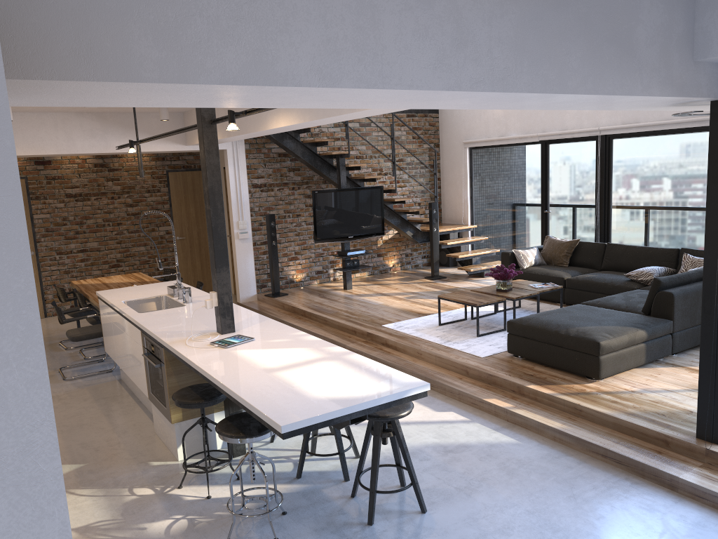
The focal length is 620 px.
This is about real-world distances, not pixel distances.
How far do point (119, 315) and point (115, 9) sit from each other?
412 centimetres

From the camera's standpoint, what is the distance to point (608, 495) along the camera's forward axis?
12.1 feet

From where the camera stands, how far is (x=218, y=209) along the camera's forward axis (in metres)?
4.15

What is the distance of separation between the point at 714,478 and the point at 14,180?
394 cm

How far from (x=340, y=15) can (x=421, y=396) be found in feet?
5.95

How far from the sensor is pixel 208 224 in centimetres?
419

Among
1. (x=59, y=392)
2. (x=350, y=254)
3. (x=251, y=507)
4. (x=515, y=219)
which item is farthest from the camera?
(x=515, y=219)

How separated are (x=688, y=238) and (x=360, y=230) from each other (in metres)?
4.30

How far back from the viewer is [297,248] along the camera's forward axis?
9.71 metres

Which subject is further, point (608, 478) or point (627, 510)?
point (608, 478)

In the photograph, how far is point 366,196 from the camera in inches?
360

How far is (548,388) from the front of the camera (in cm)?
489

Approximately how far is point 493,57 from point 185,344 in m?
2.65

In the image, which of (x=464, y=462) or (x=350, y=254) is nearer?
(x=464, y=462)

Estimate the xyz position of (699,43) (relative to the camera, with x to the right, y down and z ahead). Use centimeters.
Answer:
(175, -121, 319)

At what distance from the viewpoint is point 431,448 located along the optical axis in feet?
14.5

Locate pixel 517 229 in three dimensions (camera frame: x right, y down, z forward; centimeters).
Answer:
(250, -78, 981)

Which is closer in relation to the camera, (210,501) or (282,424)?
(282,424)

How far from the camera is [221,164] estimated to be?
10.3 meters

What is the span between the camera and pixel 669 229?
771cm

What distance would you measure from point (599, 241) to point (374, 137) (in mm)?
3493

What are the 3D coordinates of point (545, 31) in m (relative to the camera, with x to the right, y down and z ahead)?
(0.79, -1.05, 2.63)

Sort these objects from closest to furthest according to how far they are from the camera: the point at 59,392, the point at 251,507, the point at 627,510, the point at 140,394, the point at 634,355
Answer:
the point at 627,510 < the point at 251,507 < the point at 634,355 < the point at 140,394 < the point at 59,392
